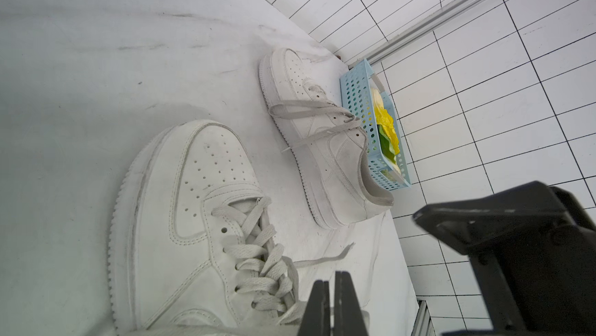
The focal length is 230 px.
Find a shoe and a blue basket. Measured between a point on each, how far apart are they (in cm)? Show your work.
Shoe: pixel (322, 131), depth: about 31.0 cm
Blue basket: pixel (356, 82), depth: about 57.1 cm
Offset across the image: about 16.6 cm
Depth offset = 57.1 - 31.0 = 26.1 cm
Distance = sqrt(offset across the image^2 + depth offset^2) = sqrt(16.6^2 + 26.1^2) = 30.9 cm
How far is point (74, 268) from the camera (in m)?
0.14
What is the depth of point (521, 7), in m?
0.55
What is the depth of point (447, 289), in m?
0.63
